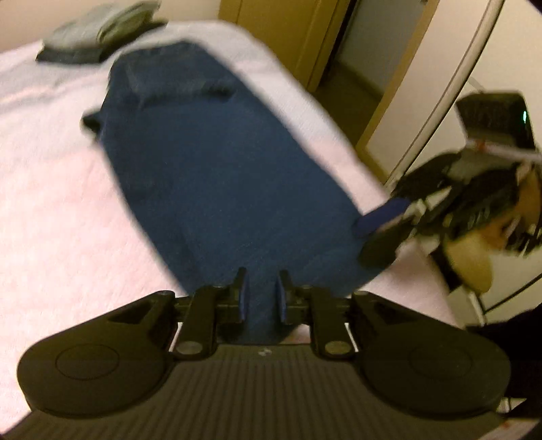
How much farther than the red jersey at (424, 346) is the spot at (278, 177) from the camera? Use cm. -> No red jersey in view.
